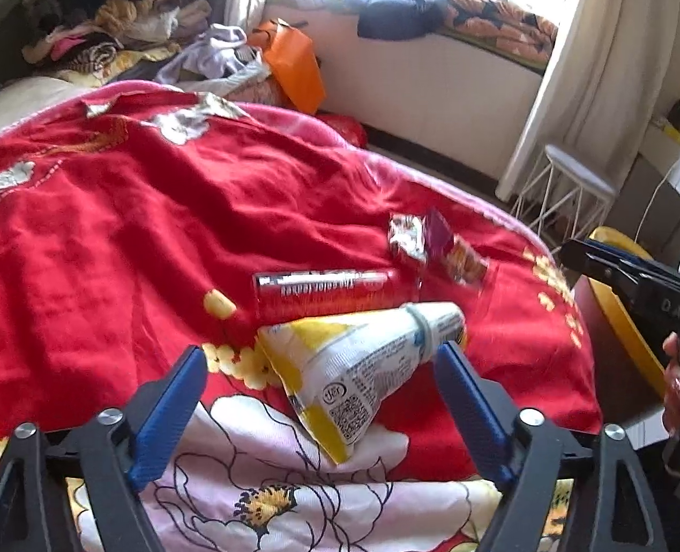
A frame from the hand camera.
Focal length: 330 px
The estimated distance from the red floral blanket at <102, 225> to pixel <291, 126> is 246 millimeters.
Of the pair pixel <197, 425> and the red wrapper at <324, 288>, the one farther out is the red wrapper at <324, 288>.
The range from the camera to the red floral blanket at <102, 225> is 198 millimeters.
